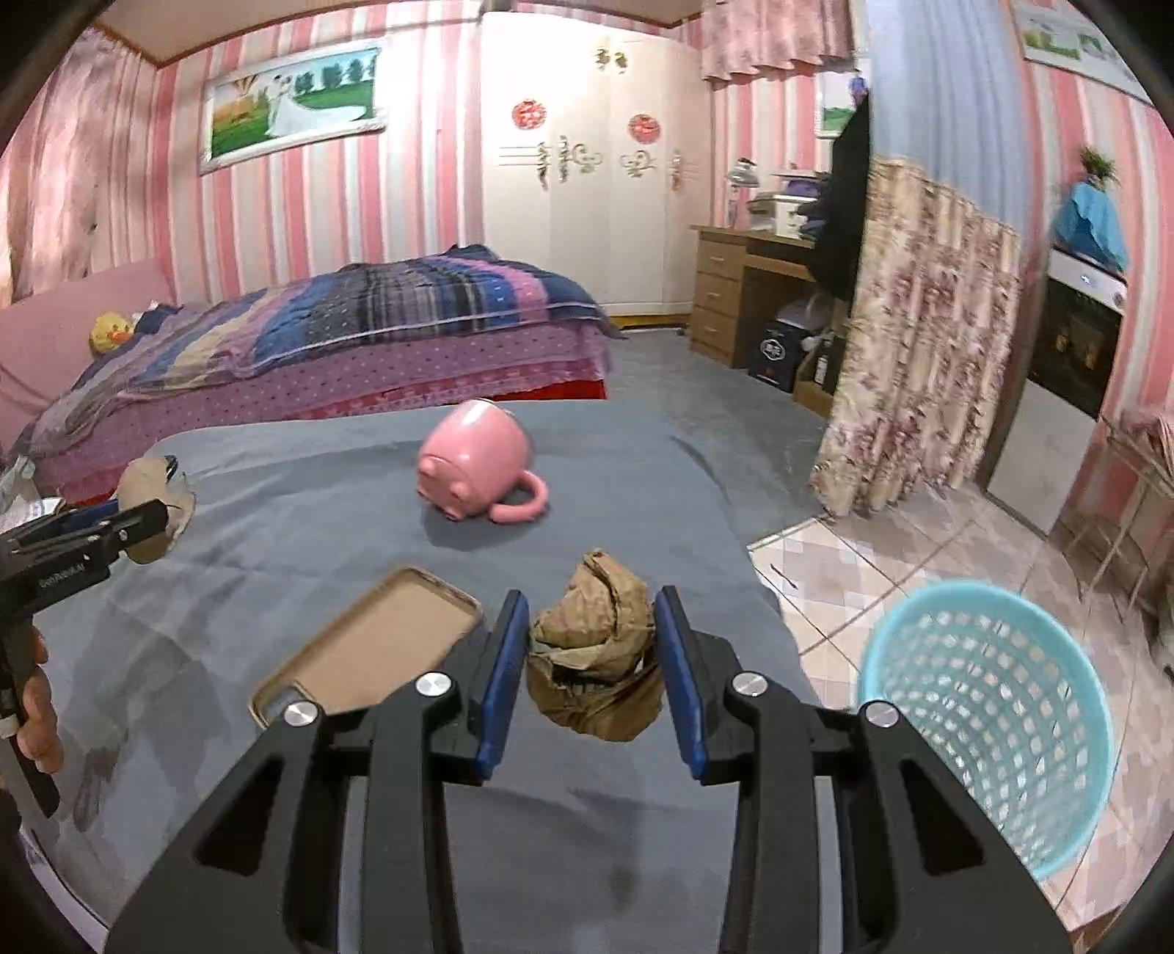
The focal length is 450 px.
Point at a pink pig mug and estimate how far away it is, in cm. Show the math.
Location: (475, 459)
Endpoints: (482, 399), (482, 512)
Span in pixels = 512 - 399 = 113 px
Physical span ~ 8.6 cm
Depth = focal length * physical span / span in pixels = 450 * 8.6 / 113 = 34.2 cm
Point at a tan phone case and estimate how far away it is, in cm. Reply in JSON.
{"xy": [409, 621], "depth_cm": 24.9}
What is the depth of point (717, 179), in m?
2.505
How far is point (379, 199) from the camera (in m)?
2.293
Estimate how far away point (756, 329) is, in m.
2.130
